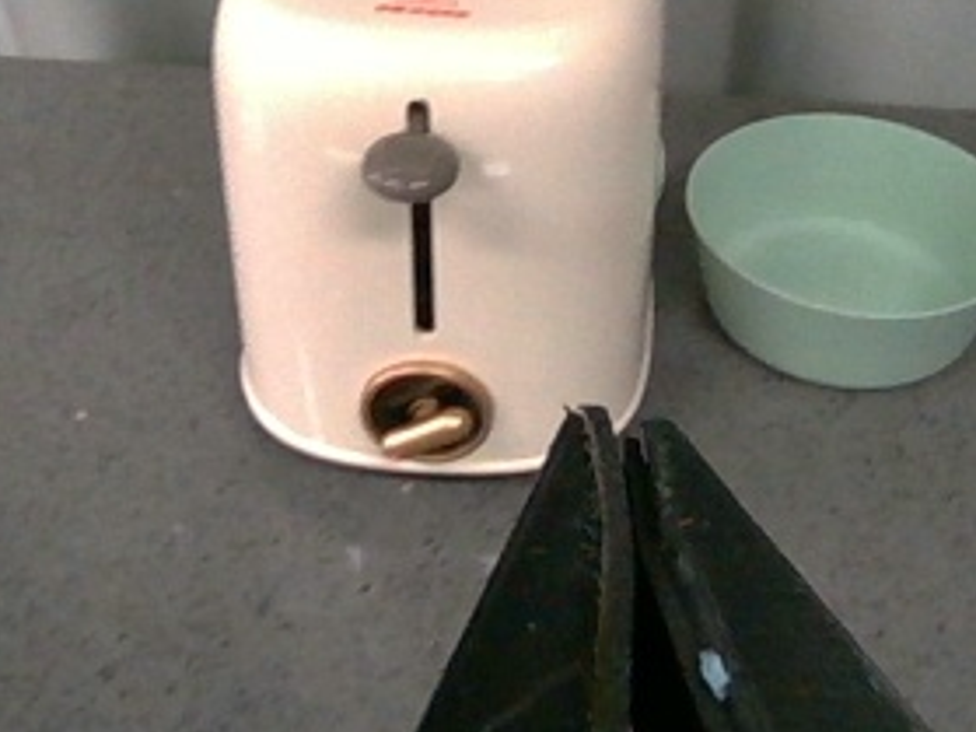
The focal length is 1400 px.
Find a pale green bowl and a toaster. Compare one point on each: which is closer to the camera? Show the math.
Pale green bowl: pixel (862, 246), depth ≈ 55.3 cm
Toaster: pixel (442, 152), depth ≈ 35.1 cm
Comparison: 35.1 < 55.3
Closer to the camera: toaster
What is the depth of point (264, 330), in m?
0.423
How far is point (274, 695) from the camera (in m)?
0.384
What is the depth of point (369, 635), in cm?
40.1
